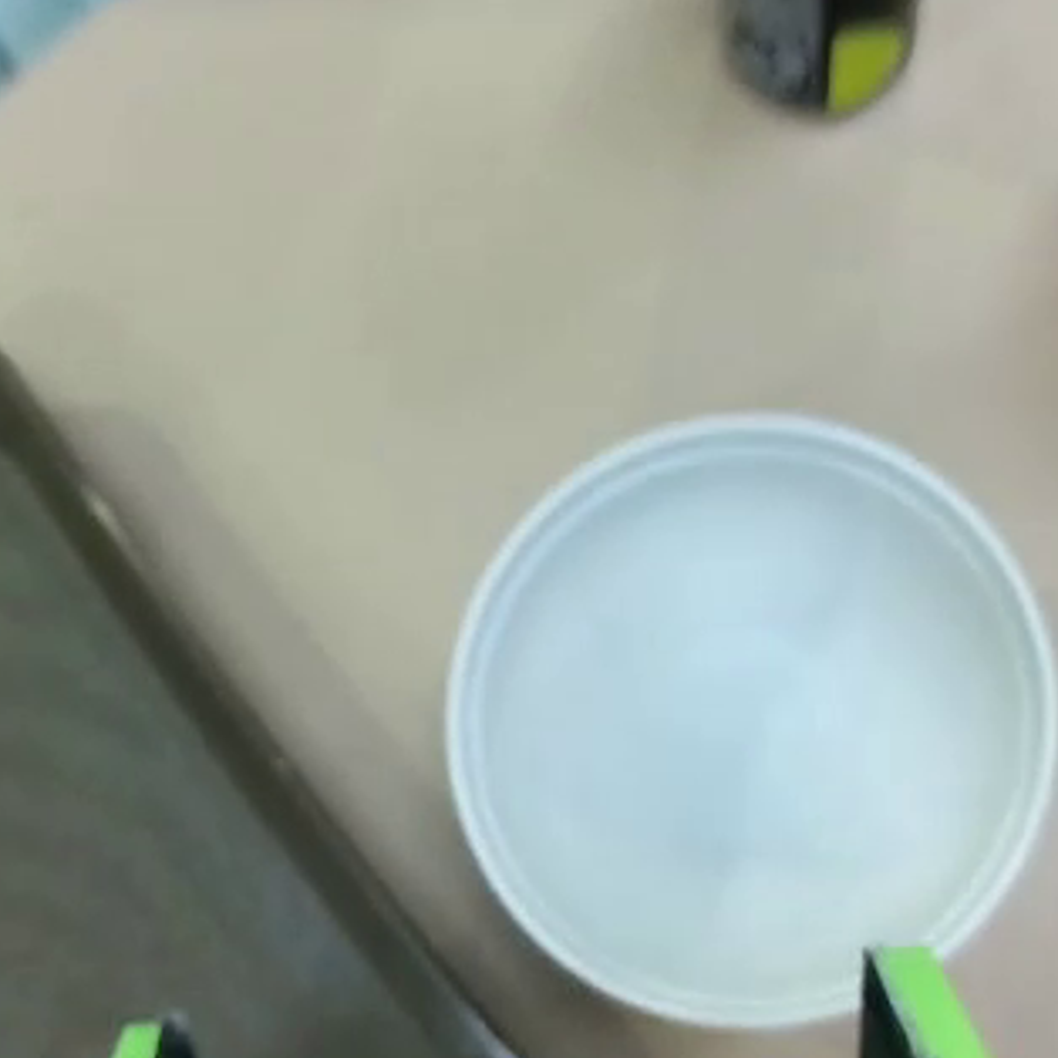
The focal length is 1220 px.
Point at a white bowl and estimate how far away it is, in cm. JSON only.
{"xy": [759, 726], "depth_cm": 25.9}
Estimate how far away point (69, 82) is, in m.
0.335
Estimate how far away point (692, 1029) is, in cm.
24.7
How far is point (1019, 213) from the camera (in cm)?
27.6
